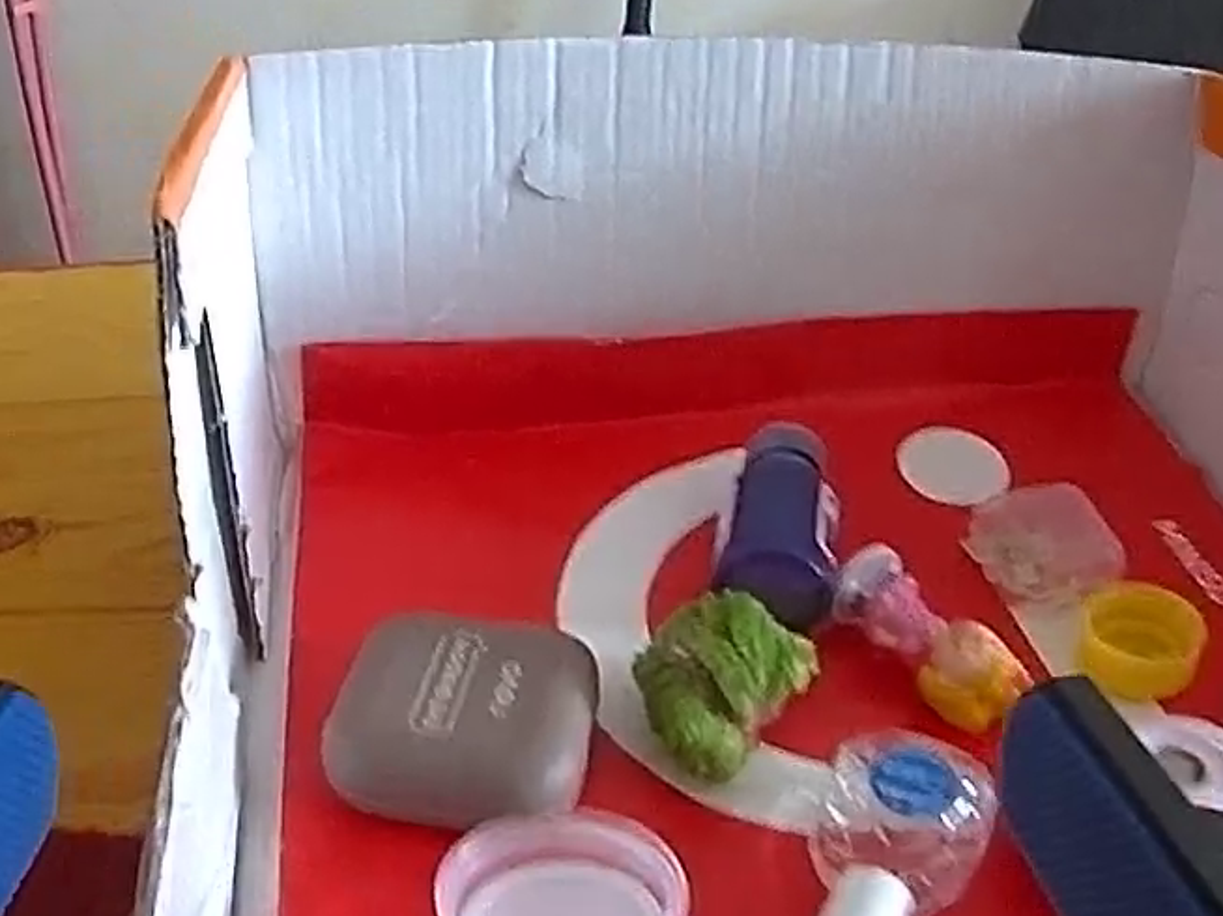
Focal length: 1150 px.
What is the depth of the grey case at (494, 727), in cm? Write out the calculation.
Physical size ≈ 4.9 cm
Endpoints: (331, 711), (592, 737)
Apparent size = sqrt((592 - 331)^2 + (737 - 711)^2) = 262 px
Distance = focal length * physical size / apparent size = 1150 * 4.9 / 262 = 21.5 cm
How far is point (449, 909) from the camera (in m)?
0.171
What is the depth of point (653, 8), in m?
1.290
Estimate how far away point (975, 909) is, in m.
0.180
